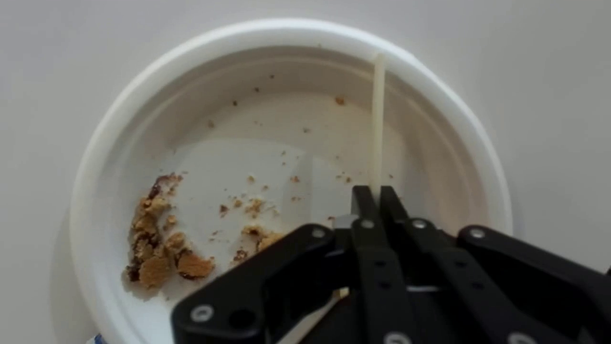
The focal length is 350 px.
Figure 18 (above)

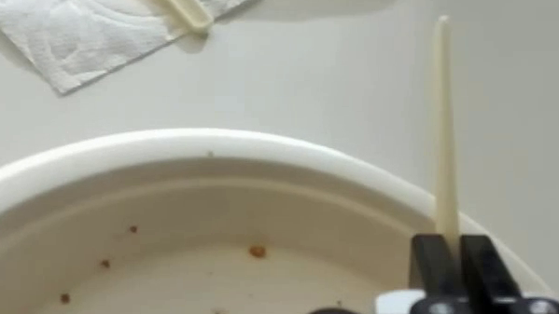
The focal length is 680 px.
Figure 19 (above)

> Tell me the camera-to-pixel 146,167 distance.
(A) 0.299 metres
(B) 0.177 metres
B
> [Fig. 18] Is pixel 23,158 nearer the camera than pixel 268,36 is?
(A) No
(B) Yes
A
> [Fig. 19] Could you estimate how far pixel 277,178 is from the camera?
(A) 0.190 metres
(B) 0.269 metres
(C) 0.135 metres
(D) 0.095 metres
A
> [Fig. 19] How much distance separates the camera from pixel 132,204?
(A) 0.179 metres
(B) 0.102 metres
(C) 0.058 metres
A
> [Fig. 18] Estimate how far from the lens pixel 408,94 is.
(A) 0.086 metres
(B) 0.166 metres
B
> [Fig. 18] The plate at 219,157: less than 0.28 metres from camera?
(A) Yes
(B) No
A
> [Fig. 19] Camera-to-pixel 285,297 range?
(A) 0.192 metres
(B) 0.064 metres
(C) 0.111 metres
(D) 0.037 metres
A
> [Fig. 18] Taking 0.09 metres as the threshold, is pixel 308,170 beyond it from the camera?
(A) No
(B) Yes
B
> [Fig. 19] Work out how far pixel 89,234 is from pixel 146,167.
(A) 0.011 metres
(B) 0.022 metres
B
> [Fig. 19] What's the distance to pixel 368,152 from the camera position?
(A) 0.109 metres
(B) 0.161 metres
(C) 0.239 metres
C
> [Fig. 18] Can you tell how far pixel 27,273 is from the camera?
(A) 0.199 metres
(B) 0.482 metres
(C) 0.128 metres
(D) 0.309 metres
A
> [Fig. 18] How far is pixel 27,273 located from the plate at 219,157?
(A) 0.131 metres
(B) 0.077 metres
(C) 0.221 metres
A
